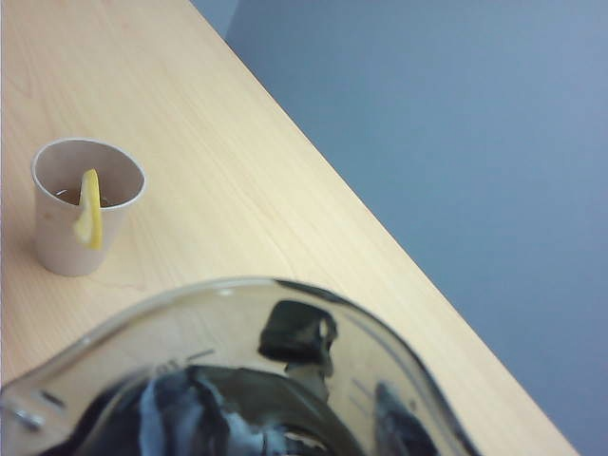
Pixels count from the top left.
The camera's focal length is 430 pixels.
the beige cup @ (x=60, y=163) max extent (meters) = 0.11
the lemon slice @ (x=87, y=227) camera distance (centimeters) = 28
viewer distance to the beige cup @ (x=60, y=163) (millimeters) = 326
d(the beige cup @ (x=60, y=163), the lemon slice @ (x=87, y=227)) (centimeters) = 8
